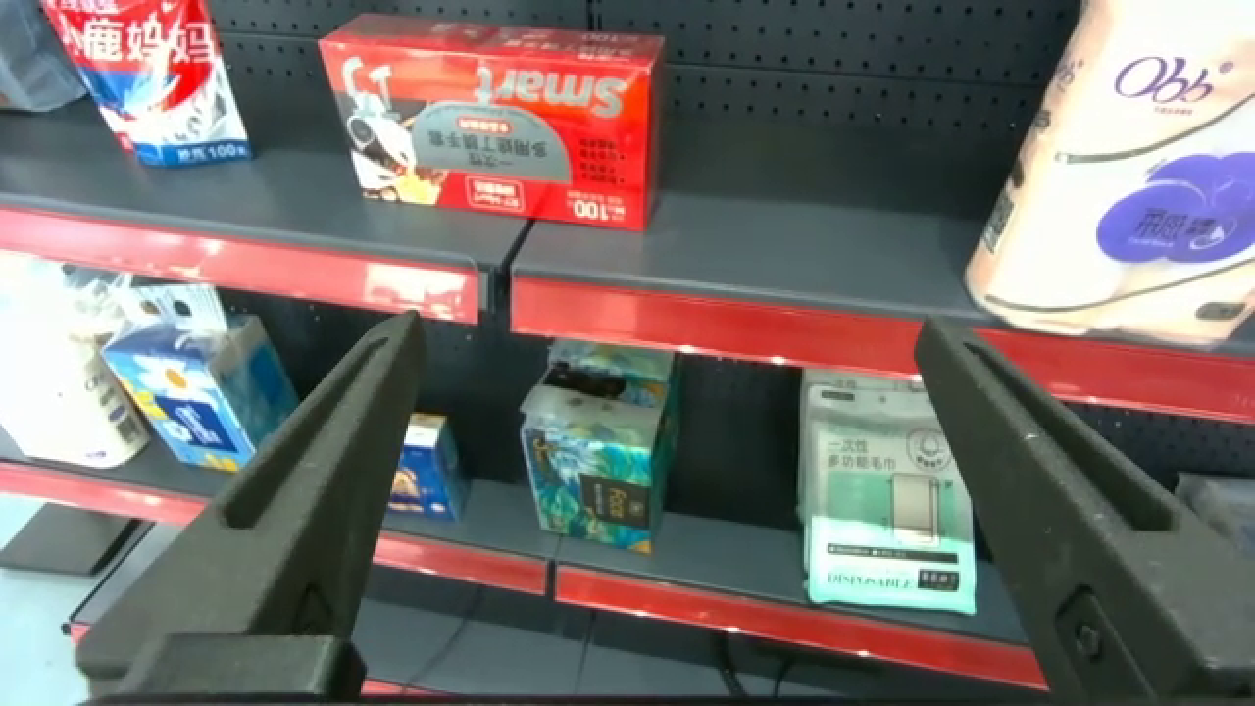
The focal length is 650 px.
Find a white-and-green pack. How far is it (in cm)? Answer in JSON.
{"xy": [887, 503], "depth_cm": 68.6}
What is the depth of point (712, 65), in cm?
60.4
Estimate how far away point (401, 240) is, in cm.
46.5
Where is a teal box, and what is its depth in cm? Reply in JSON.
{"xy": [206, 383], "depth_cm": 65.6}
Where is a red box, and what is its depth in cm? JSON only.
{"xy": [499, 114], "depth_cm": 44.6}
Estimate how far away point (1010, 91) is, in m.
0.569
